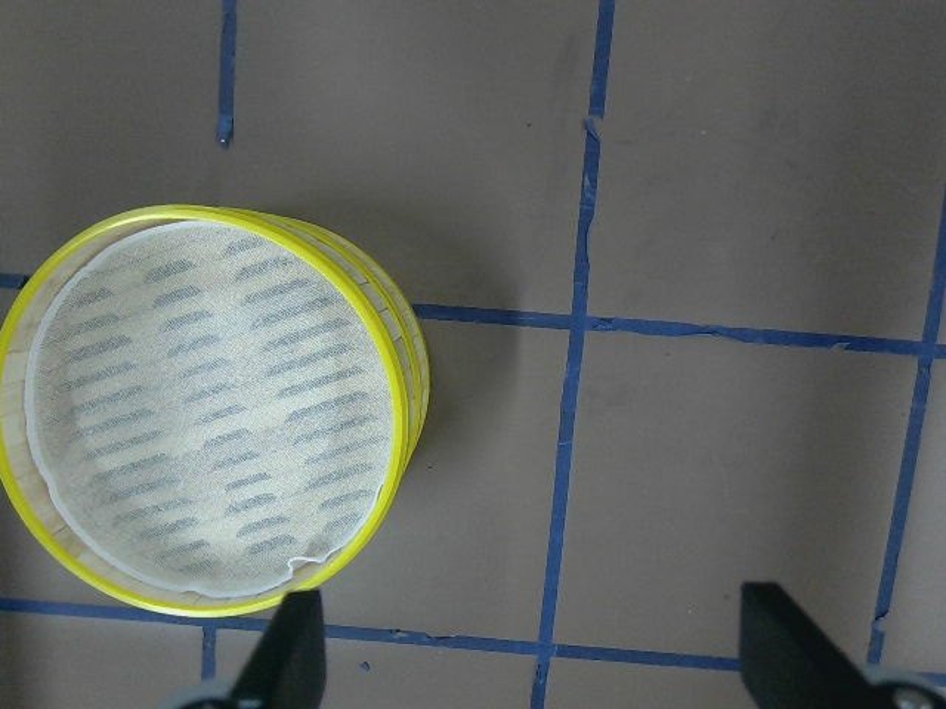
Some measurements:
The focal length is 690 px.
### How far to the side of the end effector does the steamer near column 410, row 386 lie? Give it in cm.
4.9 centimeters to the left

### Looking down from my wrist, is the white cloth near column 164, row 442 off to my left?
Yes

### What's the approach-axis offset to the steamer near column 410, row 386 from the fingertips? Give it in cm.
About 22.4 centimeters

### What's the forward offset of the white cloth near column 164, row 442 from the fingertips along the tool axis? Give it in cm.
About 23.2 centimeters

